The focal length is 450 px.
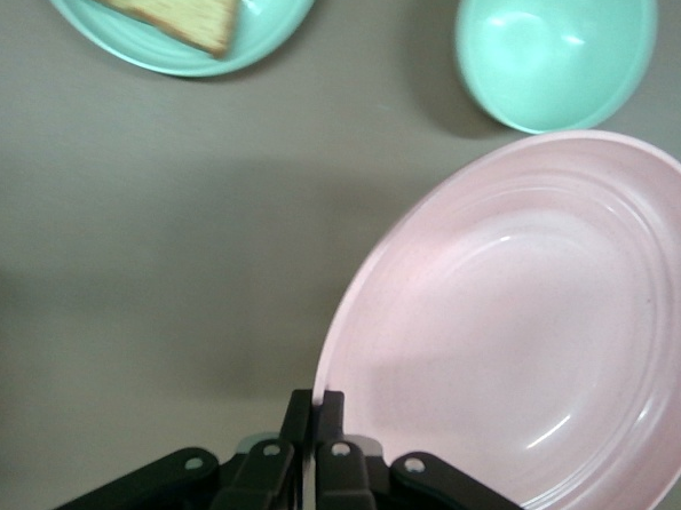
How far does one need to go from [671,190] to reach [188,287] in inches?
13.04

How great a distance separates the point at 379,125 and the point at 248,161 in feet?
0.354

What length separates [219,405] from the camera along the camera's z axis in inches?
15.72

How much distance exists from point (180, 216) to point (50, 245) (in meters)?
0.106

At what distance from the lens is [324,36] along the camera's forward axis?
0.338 metres

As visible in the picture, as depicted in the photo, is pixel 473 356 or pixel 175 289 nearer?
pixel 473 356

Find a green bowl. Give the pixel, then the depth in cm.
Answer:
(557, 48), 34.2 cm

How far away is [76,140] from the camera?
34.0cm

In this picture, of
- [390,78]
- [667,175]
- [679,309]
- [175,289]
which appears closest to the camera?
[667,175]

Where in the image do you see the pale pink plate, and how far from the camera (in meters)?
(524, 341), 0.191 meters

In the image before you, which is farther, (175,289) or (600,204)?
(175,289)

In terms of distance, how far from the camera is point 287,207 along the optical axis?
365mm

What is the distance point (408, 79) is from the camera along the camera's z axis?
1.148 feet

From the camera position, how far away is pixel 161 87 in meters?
0.337

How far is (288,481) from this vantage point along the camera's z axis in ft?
0.370

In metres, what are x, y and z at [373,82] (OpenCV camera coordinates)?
(0.026, -0.134, 0.348)

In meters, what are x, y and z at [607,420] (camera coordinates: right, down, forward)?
(0.127, 0.079, 0.206)

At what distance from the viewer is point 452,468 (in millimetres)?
109

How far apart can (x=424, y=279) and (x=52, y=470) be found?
418 mm
